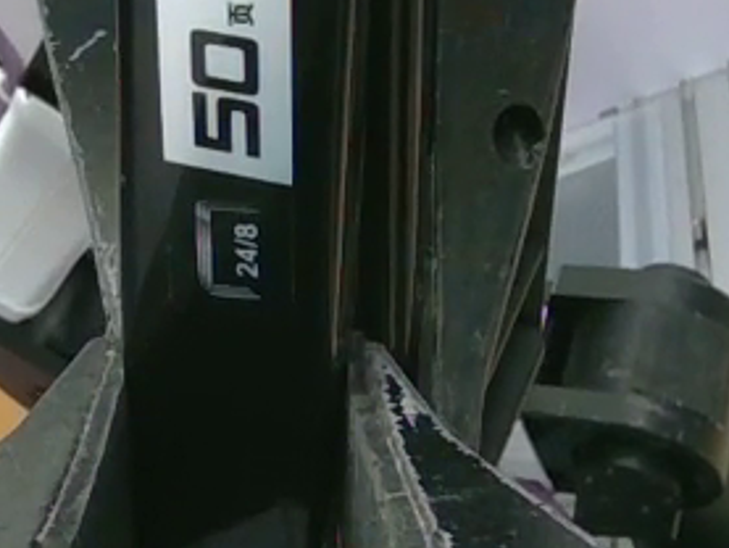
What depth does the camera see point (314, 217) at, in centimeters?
11.4 cm
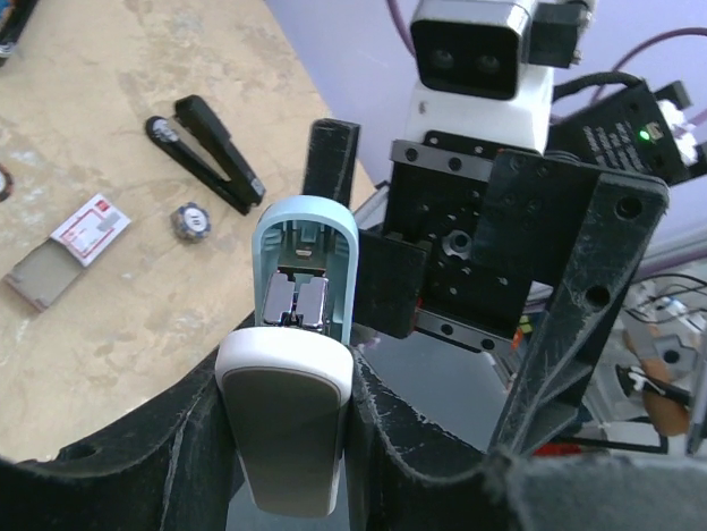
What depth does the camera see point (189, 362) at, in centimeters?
45.9 cm
